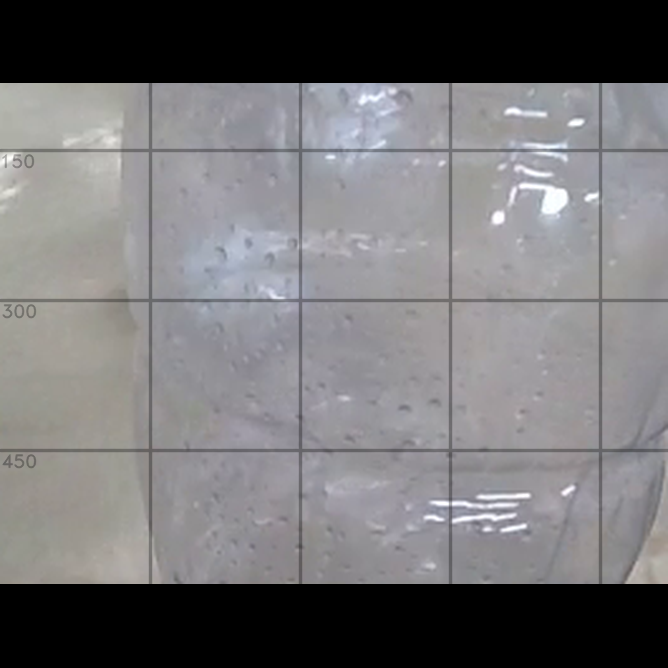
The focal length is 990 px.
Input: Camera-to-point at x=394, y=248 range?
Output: Somewhere near 12.8cm.
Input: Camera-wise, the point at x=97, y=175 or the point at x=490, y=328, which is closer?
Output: The closer one is the point at x=490, y=328.
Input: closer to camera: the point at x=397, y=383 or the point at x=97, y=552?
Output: The point at x=397, y=383 is nearer.
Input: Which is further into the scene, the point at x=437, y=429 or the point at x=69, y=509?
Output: The point at x=69, y=509 lies farther out.
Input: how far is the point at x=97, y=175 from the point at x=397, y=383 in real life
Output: About 17.1cm.
